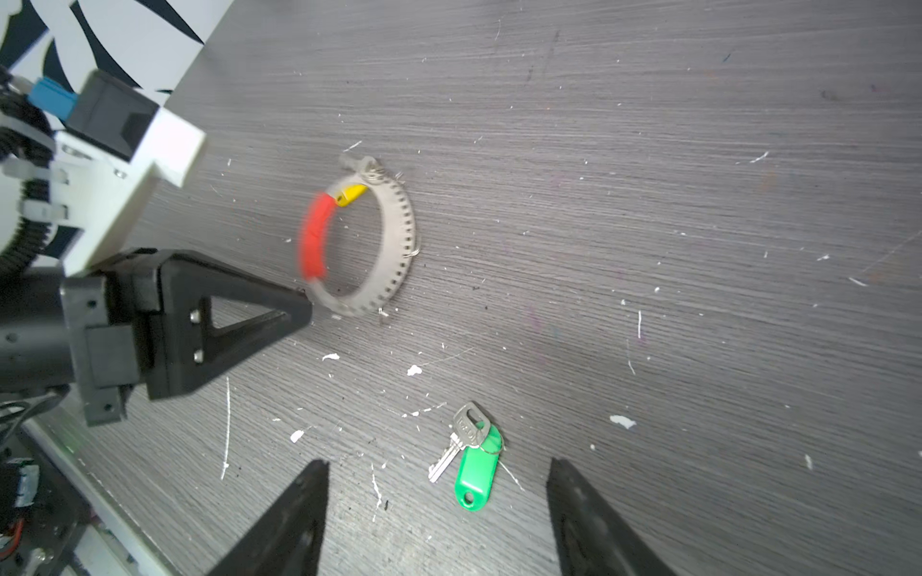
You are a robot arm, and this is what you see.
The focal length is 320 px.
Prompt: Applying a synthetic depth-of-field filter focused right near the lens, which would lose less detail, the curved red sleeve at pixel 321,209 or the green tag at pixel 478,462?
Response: The green tag

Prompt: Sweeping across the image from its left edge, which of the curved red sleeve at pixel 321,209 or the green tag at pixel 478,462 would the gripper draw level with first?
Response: The curved red sleeve

